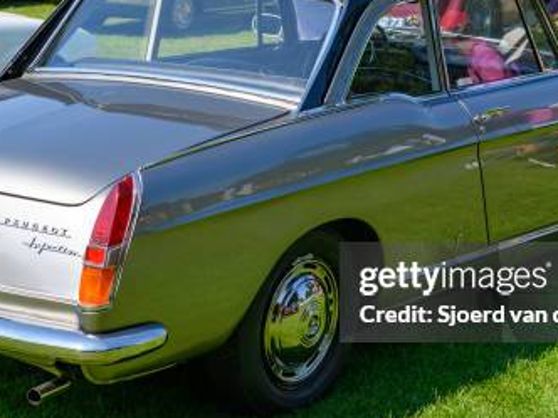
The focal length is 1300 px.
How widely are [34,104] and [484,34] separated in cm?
195

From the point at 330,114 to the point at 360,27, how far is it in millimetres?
419

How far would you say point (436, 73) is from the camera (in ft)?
16.5

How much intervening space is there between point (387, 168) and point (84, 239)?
127cm

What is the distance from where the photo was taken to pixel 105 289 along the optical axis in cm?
370

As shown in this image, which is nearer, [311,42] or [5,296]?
[5,296]

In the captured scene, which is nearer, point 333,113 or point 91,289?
point 91,289

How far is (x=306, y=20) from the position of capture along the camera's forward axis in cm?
477

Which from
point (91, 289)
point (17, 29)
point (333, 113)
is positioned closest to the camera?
point (91, 289)

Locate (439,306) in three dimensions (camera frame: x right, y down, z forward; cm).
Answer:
(66, 40, 539)

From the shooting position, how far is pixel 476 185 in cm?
499

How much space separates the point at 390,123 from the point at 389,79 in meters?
0.28

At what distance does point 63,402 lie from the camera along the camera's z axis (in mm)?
4524

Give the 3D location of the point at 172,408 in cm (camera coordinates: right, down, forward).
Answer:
(-37, 69, 451)

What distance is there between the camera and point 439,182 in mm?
4812

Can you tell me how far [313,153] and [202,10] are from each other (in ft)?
3.29

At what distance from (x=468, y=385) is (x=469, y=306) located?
722mm

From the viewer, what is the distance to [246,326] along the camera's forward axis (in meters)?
4.15

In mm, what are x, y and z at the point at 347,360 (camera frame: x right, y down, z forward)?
(244, 543, 4694)

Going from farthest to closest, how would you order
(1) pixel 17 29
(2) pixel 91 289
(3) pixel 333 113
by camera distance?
(1) pixel 17 29
(3) pixel 333 113
(2) pixel 91 289

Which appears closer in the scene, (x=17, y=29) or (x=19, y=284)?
(x=19, y=284)

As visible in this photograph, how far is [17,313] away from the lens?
3.85 m

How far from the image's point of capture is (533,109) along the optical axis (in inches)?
209
